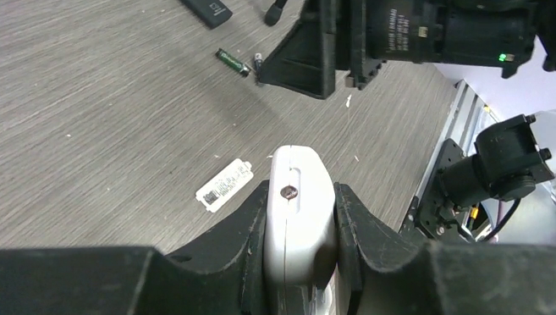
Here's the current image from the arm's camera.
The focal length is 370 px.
Let me know the depth of pixel (38, 39).
A. 32 cm B. 50 cm
A. 32 cm
What's the depth of pixel (336, 179) in this frame?
A. 60 cm B. 42 cm
B. 42 cm
Checking: how far is pixel (80, 104) from my camera right now?
A. 32 cm B. 15 cm
A. 32 cm
If you stretched a string from pixel (550, 167) straight to pixel (38, 39), how long would it be?
A. 31 cm B. 52 cm C. 89 cm
B. 52 cm
Quick one: pixel (427, 194) or pixel (74, 178), which is farther out from the camera?
A. pixel (74, 178) B. pixel (427, 194)
B. pixel (427, 194)
